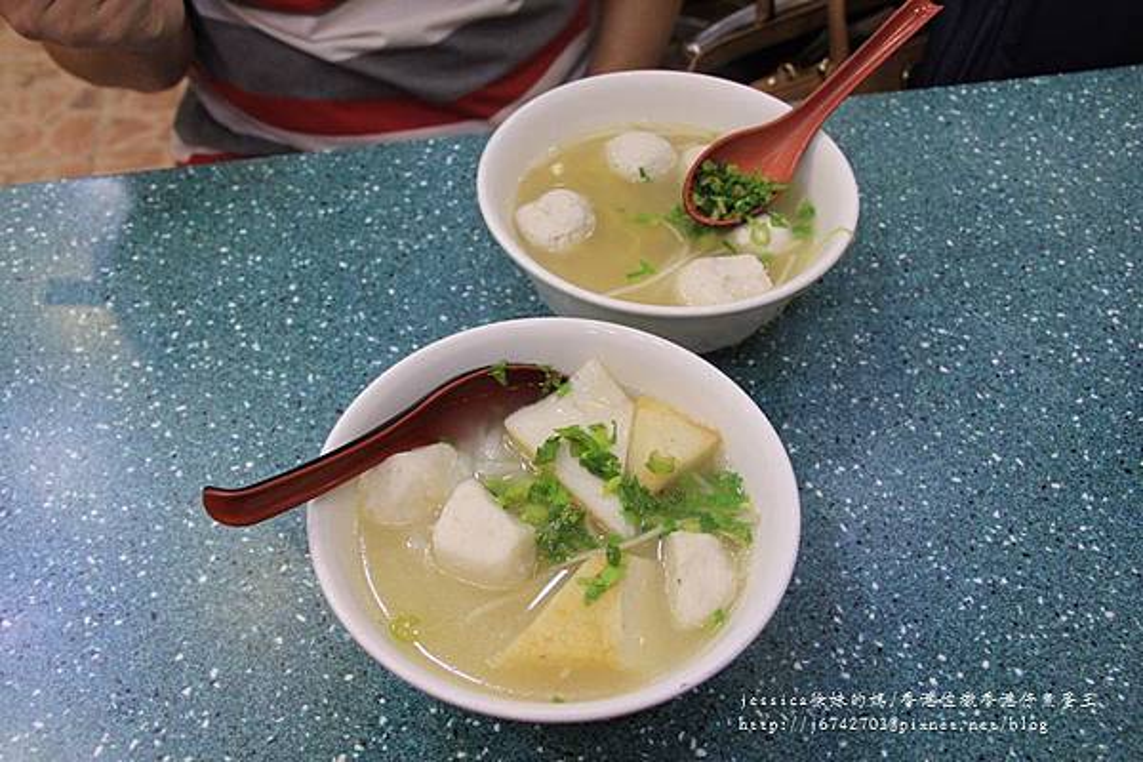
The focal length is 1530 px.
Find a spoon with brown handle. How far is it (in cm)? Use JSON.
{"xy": [389, 441], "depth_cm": 52.5}
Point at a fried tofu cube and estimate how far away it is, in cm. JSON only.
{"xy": [589, 623], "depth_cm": 49.0}
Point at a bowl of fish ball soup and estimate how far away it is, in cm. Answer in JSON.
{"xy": [562, 524], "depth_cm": 52.3}
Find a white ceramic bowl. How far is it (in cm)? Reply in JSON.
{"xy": [635, 372], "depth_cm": 55.6}
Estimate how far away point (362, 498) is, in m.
0.525
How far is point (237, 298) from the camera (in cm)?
65.7
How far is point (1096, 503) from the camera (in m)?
0.583
